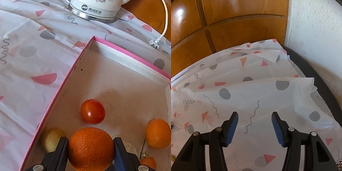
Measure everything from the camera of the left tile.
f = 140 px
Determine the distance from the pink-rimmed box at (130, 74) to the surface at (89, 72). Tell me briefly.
Just about 8.3 centimeters.

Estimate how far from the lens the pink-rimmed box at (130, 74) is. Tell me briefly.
I'd say 26.3 centimeters.

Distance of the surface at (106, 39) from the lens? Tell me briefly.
The surface at (106, 39) sits about 30.7 centimeters away.

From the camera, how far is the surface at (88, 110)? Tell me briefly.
Close to 16.2 centimeters.

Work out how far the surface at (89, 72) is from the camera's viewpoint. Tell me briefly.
The camera is 23.3 centimeters from the surface at (89, 72).

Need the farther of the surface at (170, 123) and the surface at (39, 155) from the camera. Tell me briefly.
It would be the surface at (170, 123).

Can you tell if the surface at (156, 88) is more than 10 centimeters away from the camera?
Yes.

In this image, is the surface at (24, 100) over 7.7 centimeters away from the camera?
Yes.

